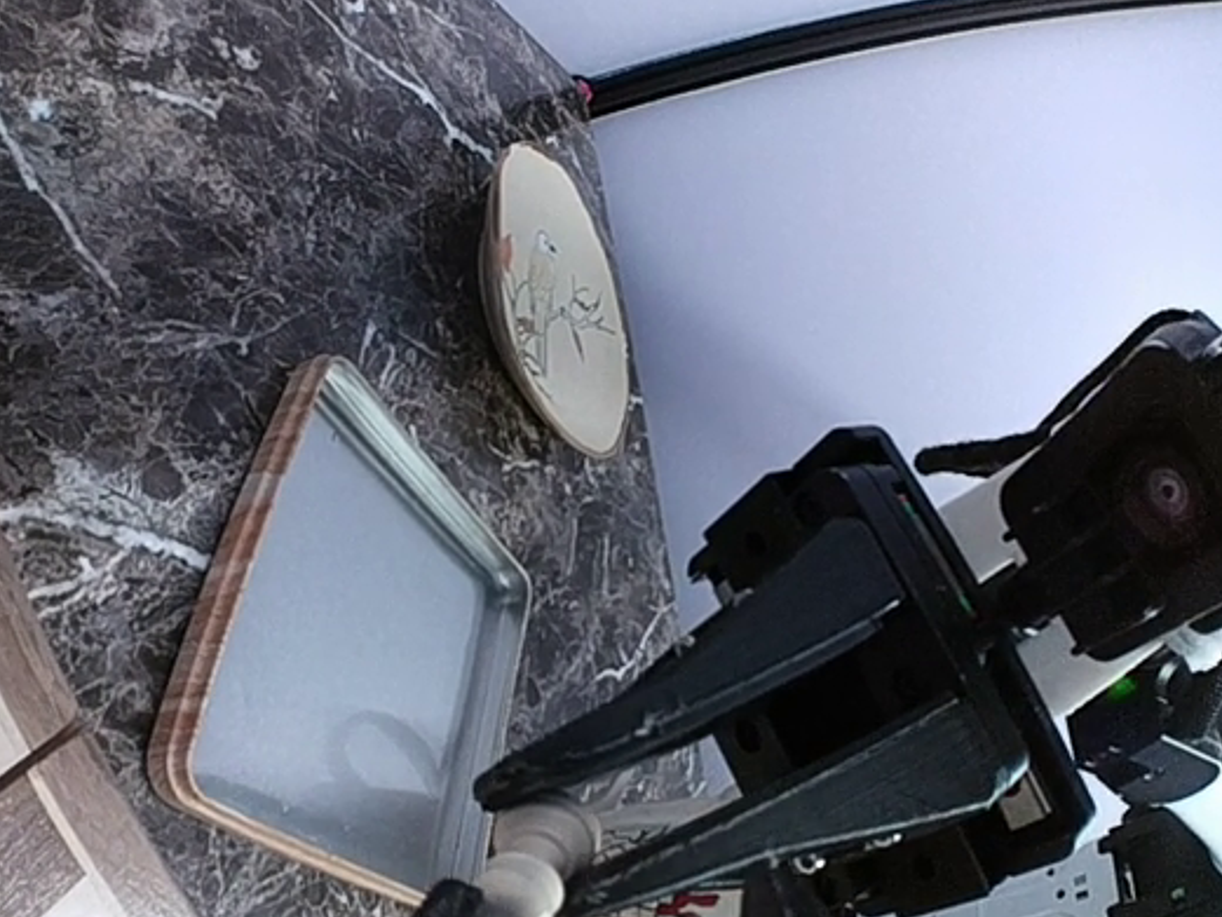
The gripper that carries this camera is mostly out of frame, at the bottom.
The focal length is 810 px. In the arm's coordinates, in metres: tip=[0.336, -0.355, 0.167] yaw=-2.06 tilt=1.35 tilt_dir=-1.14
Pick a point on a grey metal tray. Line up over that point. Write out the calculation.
Grey metal tray: at (350, 711)
Spot straight below the gripper: (527, 905)
Error right in the image ≈ 0.131 m (as if seen from straight overhead; perspective puts the point's pixel left of the landing spot)
Error up in the image ≈ 0.058 m
Image right, in the arm's axes = (cos(yaw), sin(yaw)) = (cos(-2.06), sin(-2.06)) = (-0.470, -0.883)
Image up, in the arm's axes = (-sin(yaw), cos(yaw)) = (0.883, -0.470)
Move = error right × image right + error up × image up = 0.131 × (-0.470, -0.883) + 0.058 × (0.883, -0.470) = (-0.010, -0.143) m
Target = tip + move = (0.336, -0.355) + (-0.010, -0.143) = (0.326, -0.498) m
Distance to move = √((-0.010)² + (-0.143)²) = 0.143 m
Lined up before the move (within 0.02 m)? 0.143 ≥ 0.02, so no
